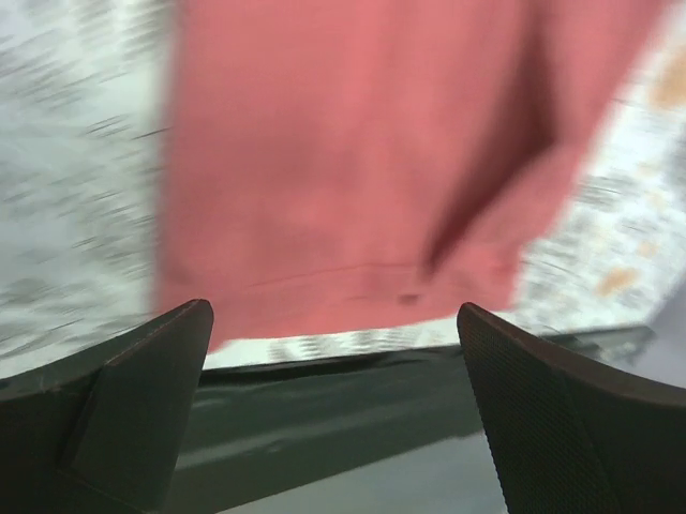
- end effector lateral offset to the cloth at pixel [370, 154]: Right: 18mm
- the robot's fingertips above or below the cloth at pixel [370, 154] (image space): Below
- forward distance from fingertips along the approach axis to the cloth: 83mm
